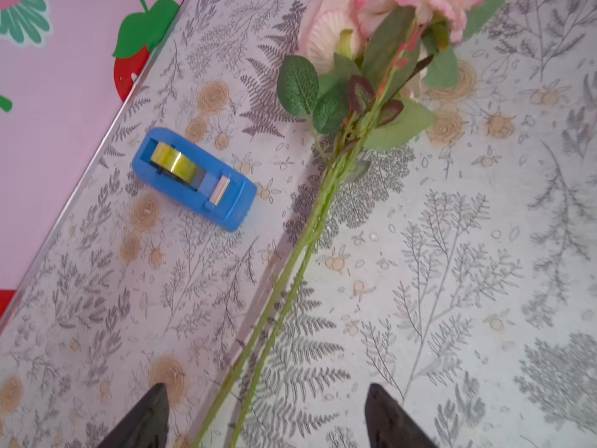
**How far is the flowers located at (368, 86) beyond where the jaws currently end, along the gripper axis?**
15.4 centimetres

**Tell me how far the end effector's fingertips are from the tape holder located at (194, 177).**
19.1 centimetres

**Should the jaws be shifted right to match up with the flowers located at (368, 86)? True or false?**
True

**by how far is the flowers located at (368, 86) above or below the gripper axis in the wrist cam image**
Up: 8.8 centimetres

